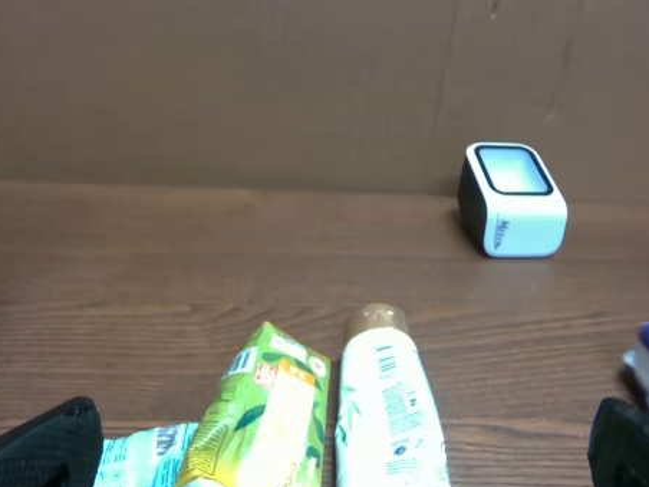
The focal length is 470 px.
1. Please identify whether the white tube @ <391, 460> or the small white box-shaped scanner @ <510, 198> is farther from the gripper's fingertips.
The small white box-shaped scanner.
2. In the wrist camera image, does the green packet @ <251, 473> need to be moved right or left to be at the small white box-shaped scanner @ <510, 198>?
Right.
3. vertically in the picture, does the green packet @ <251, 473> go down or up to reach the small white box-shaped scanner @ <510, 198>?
Up.
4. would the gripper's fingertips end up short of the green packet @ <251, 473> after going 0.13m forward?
No.
